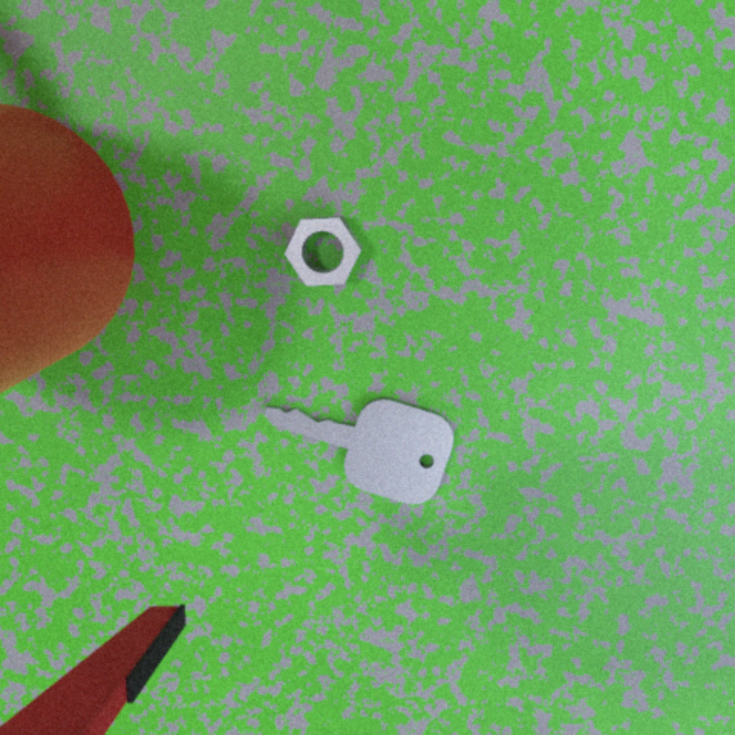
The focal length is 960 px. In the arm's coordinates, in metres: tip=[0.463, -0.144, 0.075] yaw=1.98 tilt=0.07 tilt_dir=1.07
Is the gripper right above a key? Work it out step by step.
Key: at (382, 446)
Going straight down, the gripper lands at: (460, 456)
Gap right in the image: about -0.020 m
Gap up in the image: about 0.004 m
Image right, in the arm's axes = (cos(yaw), sin(yaw)) = (cos(1.98), sin(1.98)) = (-0.398, 0.917)
Image up, in the arm's axes = (-sin(yaw), cos(yaw)) = (-0.917, -0.398)
Move = gap right * image right + gap up * image up = -0.020 * (-0.398, 0.917) + 0.004 * (-0.917, -0.398) = (0.004, -0.020) m
Goal = tip + move = (0.463, -0.144) + (0.004, -0.020) = (0.467, -0.164) m
Length of the move = sqrt(0.004^2 + (-0.020)^2) = 0.02040 m
Lined up (within 0.02 m)? 0.02040 >= 0.02, so no
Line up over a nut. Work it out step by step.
Nut: at (308, 267)
Going straight down, the gripper lands at: (460, 456)
Gap right in the image: about -0.036 m
Gap up in the image: about 0.052 m
Image right, in the arm's axes = (cos(yaw), sin(yaw)) = (cos(1.98), sin(1.98)) = (-0.398, 0.917)
Image up, in the arm's axes = (-sin(yaw), cos(yaw)) = (-0.917, -0.398)
Move = gap right * image right + gap up * image up = -0.036 * (-0.398, 0.917) + 0.052 * (-0.917, -0.398) = (-0.033, -0.054) m
Goal = tip + move = (0.463, -0.144) + (-0.033, -0.054) = (0.430, -0.198) m
Length of the move = sqrt((-0.033)^2 + (-0.054)^2) = 0.063 m
Lined up to begin with (within 0.02 m)? 0.063 >= 0.02, so no
